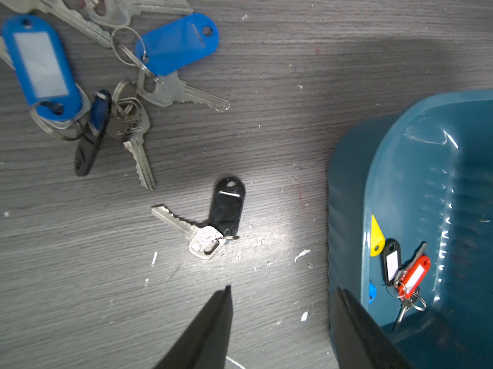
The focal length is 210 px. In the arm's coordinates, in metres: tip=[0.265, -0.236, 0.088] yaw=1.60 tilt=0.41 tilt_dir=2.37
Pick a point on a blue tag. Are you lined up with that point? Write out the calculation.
Blue tag: pixel (184, 40)
Where the gripper would land: (248, 234)
Gap right in the image ≈ -0.035 m
Gap up in the image ≈ 0.122 m
Image right, in the arm's axes = (cos(yaw), sin(yaw)) = (cos(1.60), sin(1.60)) = (-0.029, 1.000)
Image up, in the arm's axes = (-sin(yaw), cos(yaw)) = (-1.000, -0.029)
Move = gap right * image right + gap up * image up = -0.035 * (-0.029, 1.000) + 0.122 * (-1.000, -0.029) = (-0.121, -0.039) m
Goal = tip + move = (0.265, -0.236) + (-0.121, -0.039) = (0.144, -0.275) m
Distance to move = sqrt((-0.121)^2 + (-0.039)^2) = 0.127 m
Lined up (within 0.02 m)? 0.127 >= 0.02, so no
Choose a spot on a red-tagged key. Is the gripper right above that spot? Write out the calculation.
Red-tagged key: pixel (411, 280)
Where the gripper would land: (248, 234)
Gap right in the image ≈ 0.164 m
Gap up in the image ≈ -0.064 m
Image right, in the arm's axes = (cos(yaw), sin(yaw)) = (cos(1.60), sin(1.60)) = (-0.029, 1.000)
Image up, in the arm's axes = (-sin(yaw), cos(yaw)) = (-1.000, -0.029)
Move = gap right * image right + gap up * image up = 0.164 * (-0.029, 1.000) + (-0.064) * (-1.000, -0.029) = (0.059, 0.166) m
Goal = tip + move = (0.265, -0.236) + (0.059, 0.166) = (0.324, -0.070) m
Distance to move = sqrt(0.059^2 + 0.166^2) = 0.176 m
Lined up (within 0.02 m)? 0.176 >= 0.02, so no
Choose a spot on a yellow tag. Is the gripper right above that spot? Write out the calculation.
Yellow tag: pixel (377, 239)
Where the gripper would land: (248, 234)
Gap right in the image ≈ 0.118 m
Gap up in the image ≈ -0.016 m
Image right, in the arm's axes = (cos(yaw), sin(yaw)) = (cos(1.60), sin(1.60)) = (-0.029, 1.000)
Image up, in the arm's axes = (-sin(yaw), cos(yaw)) = (-1.000, -0.029)
Move = gap right * image right + gap up * image up = 0.118 * (-0.029, 1.000) + (-0.016) * (-1.000, -0.029) = (0.013, 0.118) m
Goal = tip + move = (0.265, -0.236) + (0.013, 0.118) = (0.278, -0.118) m
Distance to move = sqrt(0.013^2 + 0.118^2) = 0.119 m
Lined up (within 0.02 m)? 0.119 >= 0.02, so no
